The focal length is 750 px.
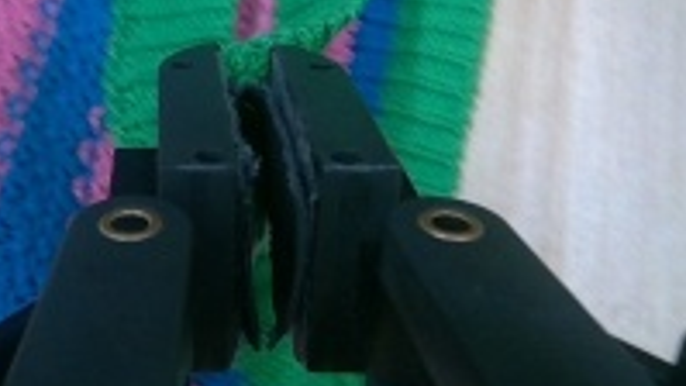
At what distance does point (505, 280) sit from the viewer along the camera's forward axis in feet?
0.235

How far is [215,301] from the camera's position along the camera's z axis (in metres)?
0.084

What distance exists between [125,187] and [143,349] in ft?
0.110

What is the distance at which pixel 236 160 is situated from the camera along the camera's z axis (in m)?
0.083

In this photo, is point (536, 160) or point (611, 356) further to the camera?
point (536, 160)

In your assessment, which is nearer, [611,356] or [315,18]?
[611,356]

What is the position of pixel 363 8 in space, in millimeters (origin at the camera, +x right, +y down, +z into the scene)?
(4, -34, 137)

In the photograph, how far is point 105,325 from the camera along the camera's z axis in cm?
6.2

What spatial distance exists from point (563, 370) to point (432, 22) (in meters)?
0.093

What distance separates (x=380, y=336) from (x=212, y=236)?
0.021m

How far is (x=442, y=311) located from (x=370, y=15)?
8.2cm

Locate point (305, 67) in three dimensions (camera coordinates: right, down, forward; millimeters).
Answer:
(-5, -17, 103)

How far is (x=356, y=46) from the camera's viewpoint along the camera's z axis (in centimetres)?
13.4

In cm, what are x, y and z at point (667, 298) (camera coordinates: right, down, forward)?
(5.1, 1.6, 13.5)

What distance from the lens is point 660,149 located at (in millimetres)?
142

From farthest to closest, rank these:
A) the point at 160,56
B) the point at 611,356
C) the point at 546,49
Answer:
the point at 546,49 → the point at 160,56 → the point at 611,356

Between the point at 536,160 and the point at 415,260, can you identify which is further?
the point at 536,160

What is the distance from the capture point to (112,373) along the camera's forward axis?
0.057 m

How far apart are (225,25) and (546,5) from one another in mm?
62

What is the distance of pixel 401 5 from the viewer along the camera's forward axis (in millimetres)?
139

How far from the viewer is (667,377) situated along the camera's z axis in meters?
0.070

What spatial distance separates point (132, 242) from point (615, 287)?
9.0cm

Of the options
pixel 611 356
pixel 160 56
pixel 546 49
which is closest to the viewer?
pixel 611 356
